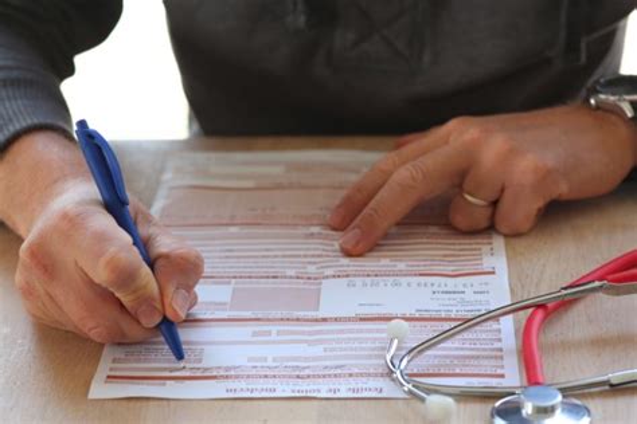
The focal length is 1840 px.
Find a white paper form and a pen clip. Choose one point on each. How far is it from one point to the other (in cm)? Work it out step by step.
White paper form: pixel (311, 287), depth ≈ 96.6 cm
Pen clip: pixel (105, 154), depth ≈ 89.8 cm
Offset in the image plane ≈ 12.1 cm
Depth offset = 96.6 - 89.8 = 6.8 cm
Total distance = √(offset in the image plane² + depth offset²) = √(12.1² + 6.8²) = 13.9 cm
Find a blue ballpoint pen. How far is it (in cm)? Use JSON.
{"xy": [118, 208], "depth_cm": 92.7}
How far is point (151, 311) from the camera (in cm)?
91.2
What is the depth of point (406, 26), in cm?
110.9
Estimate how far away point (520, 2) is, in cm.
109.7
